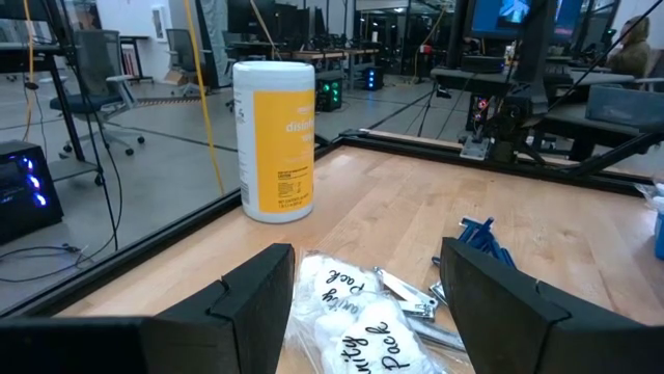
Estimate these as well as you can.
Q: the depth at the packets at pixel (348, 322)?
A: 25 cm.
Q: tell me up or down in the wrist image to point at the packets at pixel (348, 322)
A: Down.
